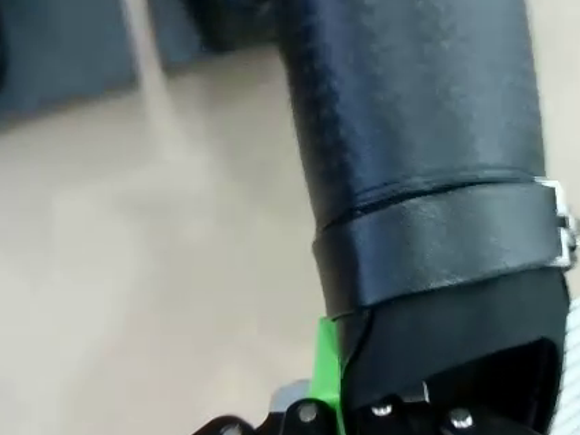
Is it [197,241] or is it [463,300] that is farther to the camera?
[197,241]

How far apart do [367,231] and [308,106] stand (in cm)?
3.3

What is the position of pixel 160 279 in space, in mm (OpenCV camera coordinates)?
(-118, 56, 439)

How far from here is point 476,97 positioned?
0.339ft

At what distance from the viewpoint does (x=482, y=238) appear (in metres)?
0.098

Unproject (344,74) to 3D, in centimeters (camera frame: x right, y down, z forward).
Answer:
(1.2, -3.2, 10.7)

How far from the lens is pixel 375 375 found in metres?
0.104

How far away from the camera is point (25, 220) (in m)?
0.417

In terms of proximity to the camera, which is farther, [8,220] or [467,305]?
[8,220]

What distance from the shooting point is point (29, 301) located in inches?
16.31

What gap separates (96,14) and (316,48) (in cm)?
32.8

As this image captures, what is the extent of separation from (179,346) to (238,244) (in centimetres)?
10.9

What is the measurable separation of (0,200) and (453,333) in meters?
0.440

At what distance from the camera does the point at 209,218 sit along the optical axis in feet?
1.476

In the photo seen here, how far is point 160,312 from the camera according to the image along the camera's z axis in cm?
43.8

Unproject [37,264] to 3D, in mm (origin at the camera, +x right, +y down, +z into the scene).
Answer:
(-233, 43, 418)

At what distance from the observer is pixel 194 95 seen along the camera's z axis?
45.2 cm

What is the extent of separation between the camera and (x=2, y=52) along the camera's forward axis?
0.347 metres

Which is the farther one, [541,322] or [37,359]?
[37,359]

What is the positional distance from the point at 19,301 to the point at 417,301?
1.388ft

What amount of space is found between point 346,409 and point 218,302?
0.350 metres
